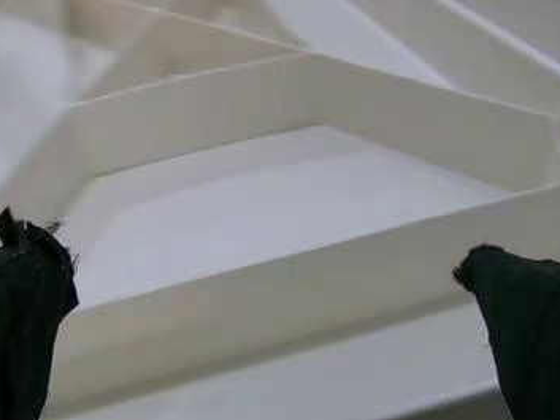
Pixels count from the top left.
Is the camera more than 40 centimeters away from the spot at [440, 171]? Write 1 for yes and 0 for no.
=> 0
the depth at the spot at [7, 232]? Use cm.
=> Looks like 9.6 centimeters.
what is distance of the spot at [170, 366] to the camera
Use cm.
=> 14.0 centimeters or so.
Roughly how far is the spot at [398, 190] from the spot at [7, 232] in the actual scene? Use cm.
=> My estimate is 13.6 centimeters.
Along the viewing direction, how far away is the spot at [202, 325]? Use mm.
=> Somewhere near 138 millimeters.
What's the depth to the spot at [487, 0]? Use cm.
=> Maybe 27.3 centimeters.
